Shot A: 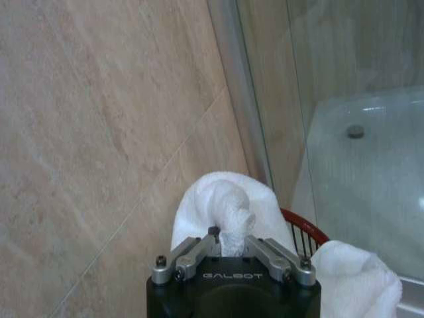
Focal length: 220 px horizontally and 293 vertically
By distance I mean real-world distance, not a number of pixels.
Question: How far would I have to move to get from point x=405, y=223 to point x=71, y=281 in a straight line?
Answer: 55.0 centimeters

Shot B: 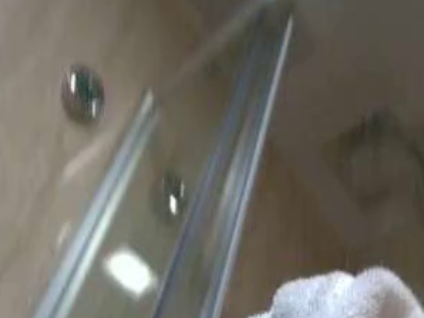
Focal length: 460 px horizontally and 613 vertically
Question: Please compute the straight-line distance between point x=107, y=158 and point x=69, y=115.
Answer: 10.2 centimeters

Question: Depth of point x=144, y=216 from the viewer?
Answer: 104.6 centimeters

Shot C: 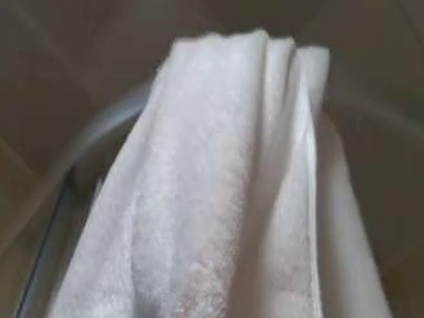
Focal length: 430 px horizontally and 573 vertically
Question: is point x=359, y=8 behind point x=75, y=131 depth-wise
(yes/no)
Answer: no

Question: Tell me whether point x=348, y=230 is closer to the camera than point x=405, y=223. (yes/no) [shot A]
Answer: no

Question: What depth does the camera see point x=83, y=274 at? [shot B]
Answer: 89.3 centimeters

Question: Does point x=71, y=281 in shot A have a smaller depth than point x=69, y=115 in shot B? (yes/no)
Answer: yes

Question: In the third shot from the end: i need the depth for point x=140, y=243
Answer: 27.4 centimeters

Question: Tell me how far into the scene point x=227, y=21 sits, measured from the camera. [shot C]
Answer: 93.9 centimeters

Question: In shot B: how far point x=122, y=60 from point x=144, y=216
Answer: 31.9 centimeters

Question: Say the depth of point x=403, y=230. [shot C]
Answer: 115.8 centimeters

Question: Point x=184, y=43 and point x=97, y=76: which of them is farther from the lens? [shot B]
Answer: point x=184, y=43

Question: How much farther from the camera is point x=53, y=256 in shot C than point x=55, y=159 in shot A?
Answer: 37.2 centimeters

